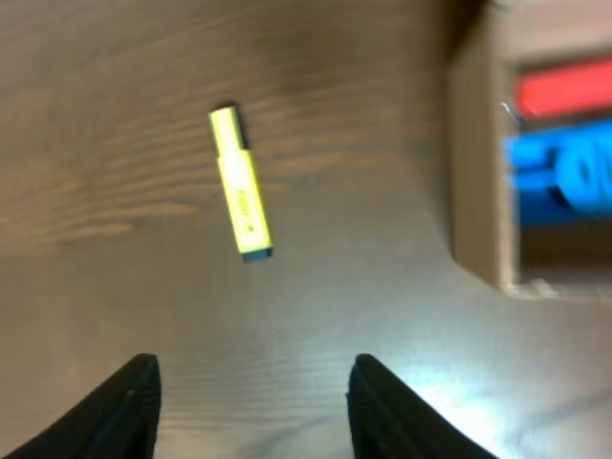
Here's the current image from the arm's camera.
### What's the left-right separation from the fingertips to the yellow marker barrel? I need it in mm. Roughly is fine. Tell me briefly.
Around 7 millimeters to the left.

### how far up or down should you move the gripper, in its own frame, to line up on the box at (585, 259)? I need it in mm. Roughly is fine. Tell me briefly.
You'd move 64 millimeters down.

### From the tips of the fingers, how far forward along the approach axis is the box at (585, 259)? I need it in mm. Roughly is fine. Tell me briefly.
164 millimeters along the approach axis.

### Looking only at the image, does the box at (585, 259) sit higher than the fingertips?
Yes.

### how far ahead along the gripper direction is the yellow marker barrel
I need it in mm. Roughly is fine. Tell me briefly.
222 millimeters.

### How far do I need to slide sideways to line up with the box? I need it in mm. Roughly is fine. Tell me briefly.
222 millimeters to the right, roughly.

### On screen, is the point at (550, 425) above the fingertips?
No.

